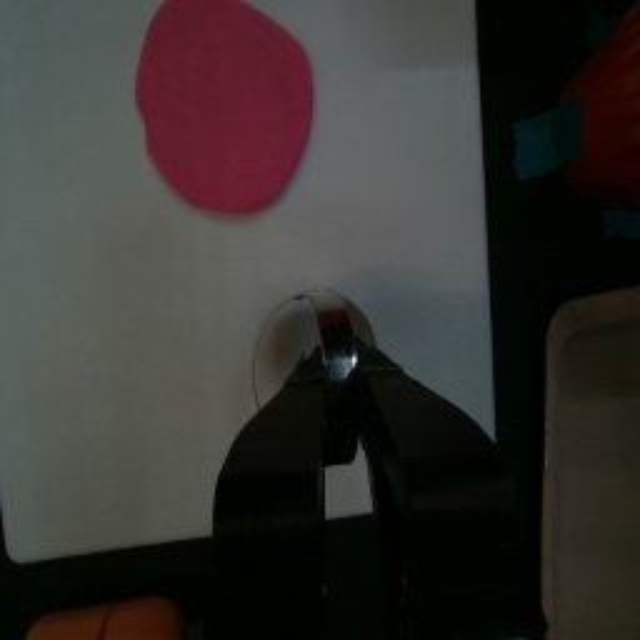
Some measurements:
dist point <198, 506> to the white cutting board at <101, 376>? 0.072 m.
Distance of point <351, 518> from the lens? 0.217 m.
How far from the camera would you say the white cutting board at <101, 376> is? 0.200 m.
Please determine how far apart point <106, 538> and the pink dough at <226, 106> are. 0.182 m.
